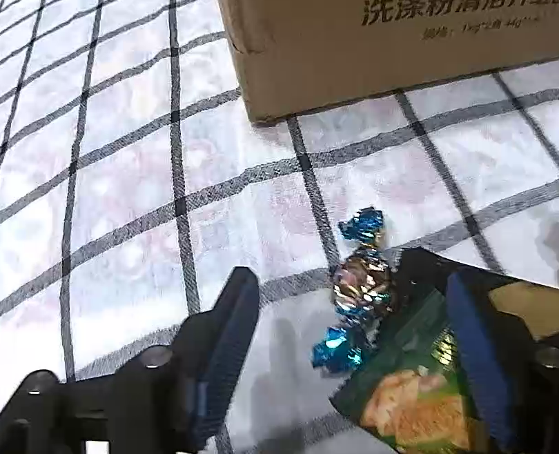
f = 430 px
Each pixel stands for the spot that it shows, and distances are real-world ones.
[INFO] direct distance the point at (201, 265)–the point at (130, 237): 3.7 cm.
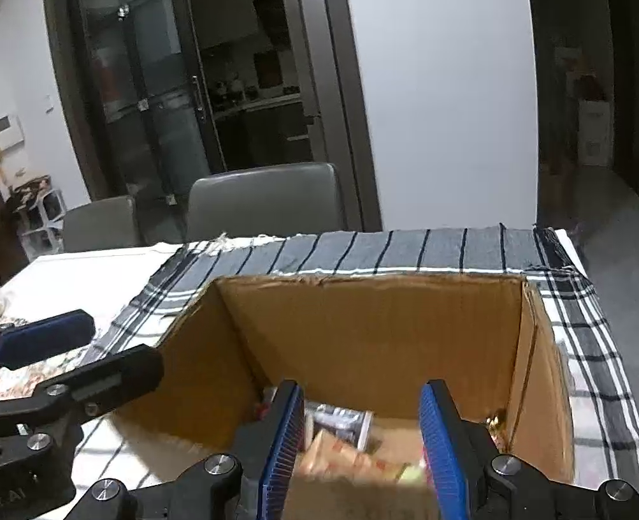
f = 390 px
[INFO] direct distance the point at (134, 186)–the point at (36, 215): 67.1 cm.
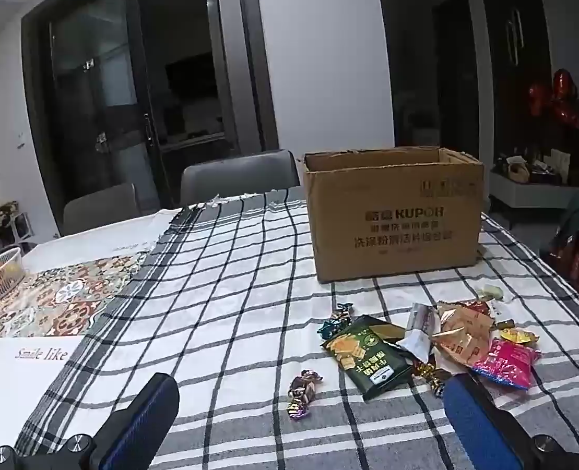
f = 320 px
[INFO] direct distance the point at (561, 262)–the point at (497, 363): 43.7 cm.
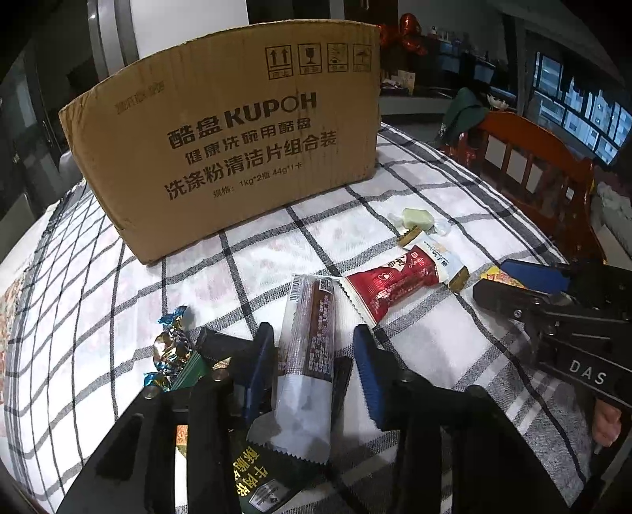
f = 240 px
[INFO] direct distance the point at (336, 76)–the point at (120, 351): 25.3 cm.
